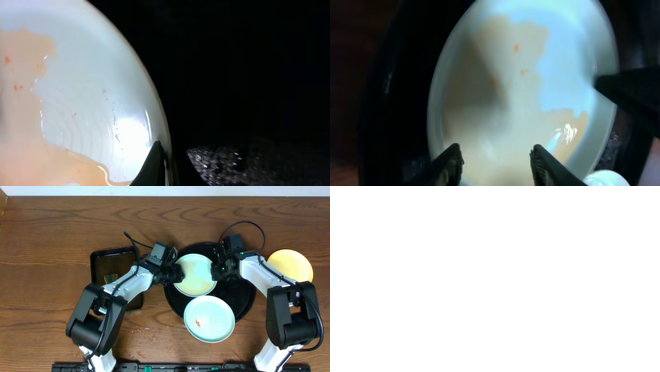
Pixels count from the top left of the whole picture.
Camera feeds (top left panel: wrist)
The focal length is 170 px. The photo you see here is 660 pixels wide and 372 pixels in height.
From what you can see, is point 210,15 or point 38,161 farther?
point 38,161

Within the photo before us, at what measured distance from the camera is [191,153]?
100 millimetres

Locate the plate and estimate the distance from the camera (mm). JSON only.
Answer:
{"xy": [77, 77], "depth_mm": 99}

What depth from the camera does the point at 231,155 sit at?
96 mm

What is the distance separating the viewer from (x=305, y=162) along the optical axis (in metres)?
0.089

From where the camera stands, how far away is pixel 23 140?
0.118m

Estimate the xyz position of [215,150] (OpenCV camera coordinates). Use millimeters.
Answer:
(30, 34, 97)

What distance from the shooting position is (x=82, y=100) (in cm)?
10.1

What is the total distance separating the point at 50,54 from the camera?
9.9cm

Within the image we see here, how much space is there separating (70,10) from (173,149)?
0.322ft

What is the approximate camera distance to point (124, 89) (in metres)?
0.094

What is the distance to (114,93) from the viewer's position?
0.096 metres

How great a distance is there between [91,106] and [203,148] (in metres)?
0.071

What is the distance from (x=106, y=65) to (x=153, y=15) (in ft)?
0.122

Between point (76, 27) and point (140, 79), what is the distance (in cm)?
4.5

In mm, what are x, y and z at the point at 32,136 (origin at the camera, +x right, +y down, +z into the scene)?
(-91, 31, 115)

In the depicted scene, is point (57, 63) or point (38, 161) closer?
point (57, 63)
